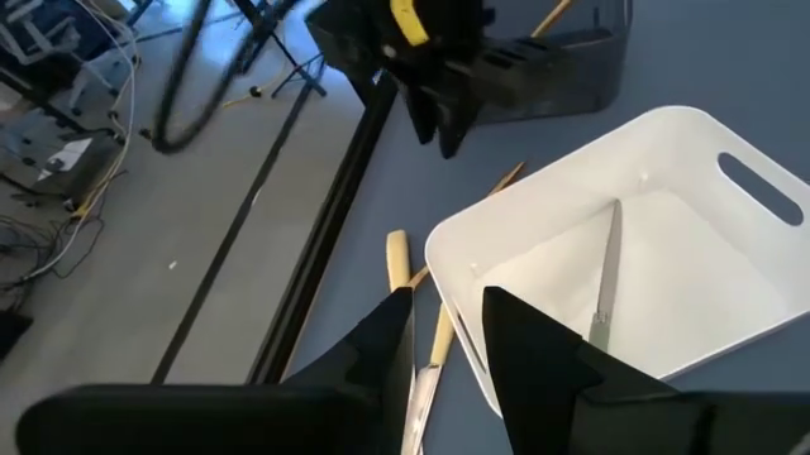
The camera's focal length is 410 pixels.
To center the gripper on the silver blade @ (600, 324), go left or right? right
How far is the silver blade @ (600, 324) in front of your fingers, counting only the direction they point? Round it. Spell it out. fifteen centimetres
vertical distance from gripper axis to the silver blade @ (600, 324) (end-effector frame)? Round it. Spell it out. ten centimetres down
